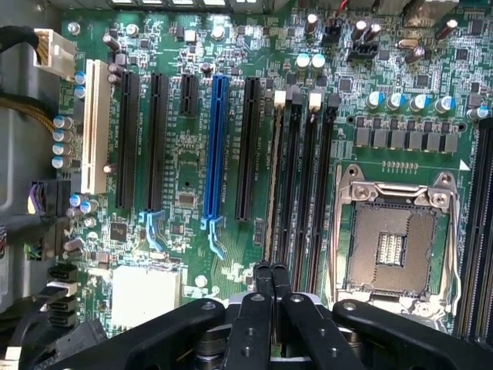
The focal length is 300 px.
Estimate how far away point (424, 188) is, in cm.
18.5
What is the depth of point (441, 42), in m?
0.182
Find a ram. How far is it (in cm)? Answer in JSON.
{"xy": [273, 176], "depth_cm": 19.5}
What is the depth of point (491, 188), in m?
0.183
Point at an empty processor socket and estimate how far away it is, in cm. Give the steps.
Pixel: (393, 247)
Edges: (386, 292), (396, 205)
Apparent size = √((396 - 386)² + (292 - 205)²) = 88 px
Actual size ≈ 5.6 cm
Distance from the camera = focal length · actual size / apparent size = 300 · 5.6 / 88 = 19.1 cm
